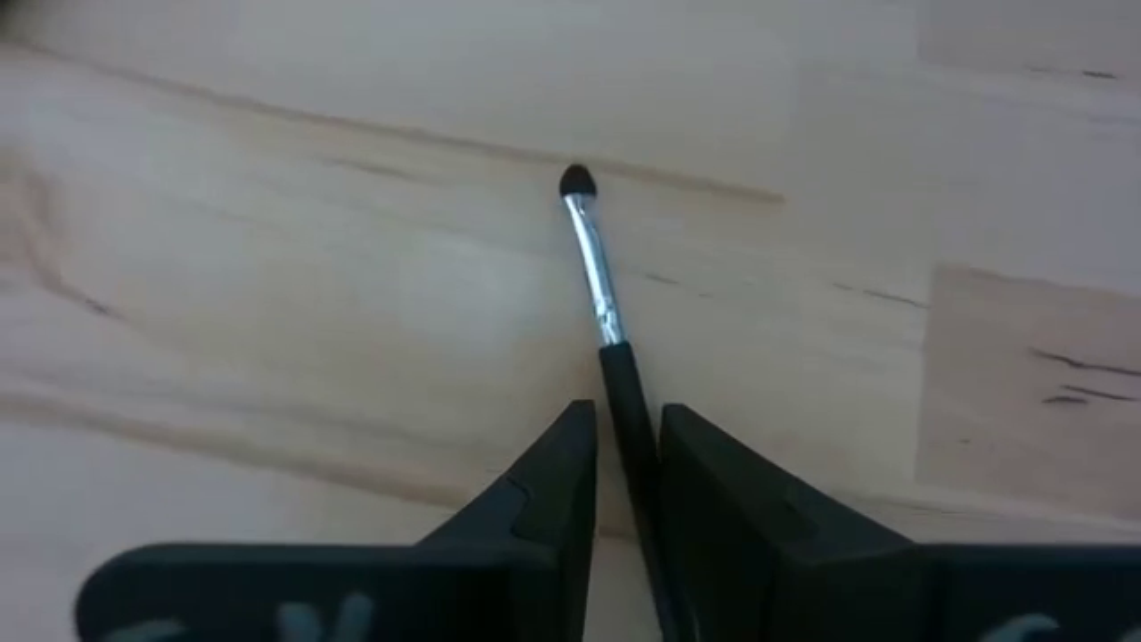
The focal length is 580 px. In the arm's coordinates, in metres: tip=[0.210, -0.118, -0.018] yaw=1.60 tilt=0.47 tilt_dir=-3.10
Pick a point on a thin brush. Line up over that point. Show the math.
Thin brush: pixel (598, 293)
Spot straight below the gripper: (628, 421)
Offset right in the image ≈ -0.005 m
Offset up in the image ≈ 0.024 m
Image right, in the arm's axes = (cos(yaw), sin(yaw)) = (cos(1.60), sin(1.60)) = (-0.029, 1.000)
Image up, in the arm's axes = (-sin(yaw), cos(yaw)) = (-1.000, -0.029)
Move = offset right * image right + offset up * image up = -0.005 * (-0.029, 1.000) + 0.024 * (-1.000, -0.029) = (-0.024, -0.006) m
Target = tip + move = (0.210, -0.118) + (-0.024, -0.006) = (0.186, -0.124) m
Distance to move = sqrt((-0.024)^2 + (-0.006)^2) = 0.025 m
Lined up before moving (within 0.02 m)? 0.025 >= 0.02, so no
